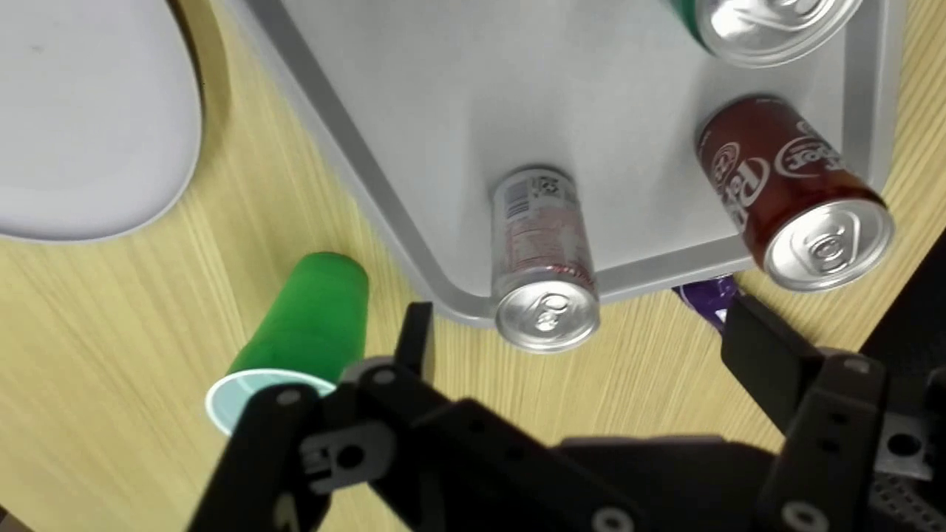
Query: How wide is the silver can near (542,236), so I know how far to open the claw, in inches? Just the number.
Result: 2.1
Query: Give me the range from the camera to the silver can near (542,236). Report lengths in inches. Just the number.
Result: 11.0
